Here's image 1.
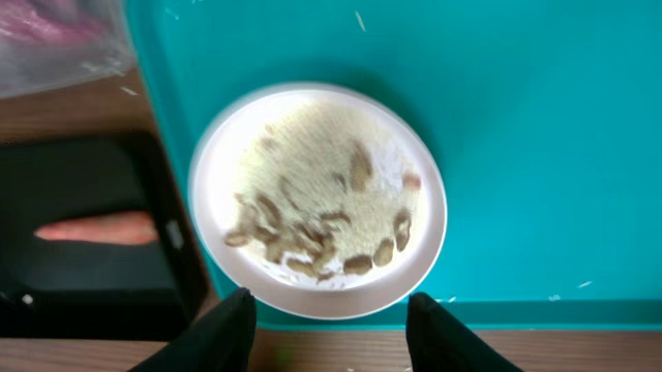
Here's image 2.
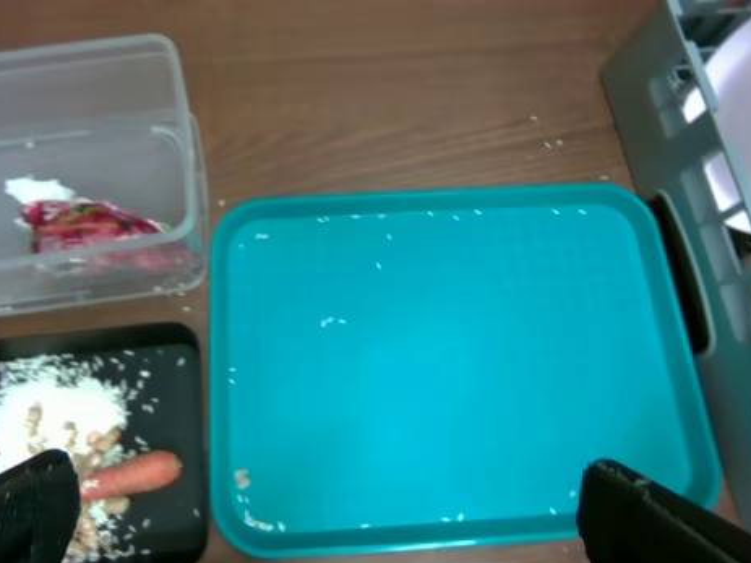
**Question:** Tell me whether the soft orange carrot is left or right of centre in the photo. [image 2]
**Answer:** left

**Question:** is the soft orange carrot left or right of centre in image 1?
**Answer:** left

